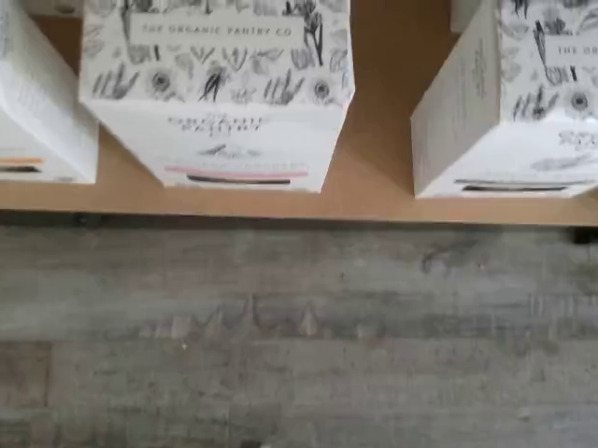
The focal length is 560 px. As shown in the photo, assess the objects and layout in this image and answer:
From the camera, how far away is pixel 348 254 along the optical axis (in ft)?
1.630

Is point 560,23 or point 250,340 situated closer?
point 560,23

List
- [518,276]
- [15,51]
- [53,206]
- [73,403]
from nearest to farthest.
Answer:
[15,51] < [53,206] < [73,403] < [518,276]

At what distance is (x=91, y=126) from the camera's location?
1.346ft

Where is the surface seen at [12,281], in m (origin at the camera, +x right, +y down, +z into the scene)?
(-0.248, 0.040, 0.479)

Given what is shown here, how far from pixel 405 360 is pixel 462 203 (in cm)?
14.5

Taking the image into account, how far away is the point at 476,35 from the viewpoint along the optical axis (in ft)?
0.926

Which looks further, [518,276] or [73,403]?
[518,276]

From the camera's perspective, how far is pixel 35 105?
314 millimetres

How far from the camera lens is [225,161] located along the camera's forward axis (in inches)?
13.30

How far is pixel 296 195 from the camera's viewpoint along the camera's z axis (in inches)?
16.94

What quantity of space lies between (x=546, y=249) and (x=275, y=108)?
34.5 centimetres

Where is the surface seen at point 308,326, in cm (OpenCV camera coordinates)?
(0.2, 7.9, 48.5)

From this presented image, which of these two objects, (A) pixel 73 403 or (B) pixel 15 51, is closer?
(B) pixel 15 51

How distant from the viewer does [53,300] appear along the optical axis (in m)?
0.479

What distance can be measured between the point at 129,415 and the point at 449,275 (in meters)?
0.296

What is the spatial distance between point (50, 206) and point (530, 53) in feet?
1.125

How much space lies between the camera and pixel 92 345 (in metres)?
0.474

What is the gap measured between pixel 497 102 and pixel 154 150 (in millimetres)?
187

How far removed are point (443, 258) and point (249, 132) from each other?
27.3cm

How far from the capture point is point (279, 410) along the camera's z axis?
47.1 cm

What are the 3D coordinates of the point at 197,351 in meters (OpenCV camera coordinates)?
(-0.092, 0.099, 0.477)

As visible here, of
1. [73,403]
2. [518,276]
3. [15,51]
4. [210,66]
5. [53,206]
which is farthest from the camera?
[518,276]
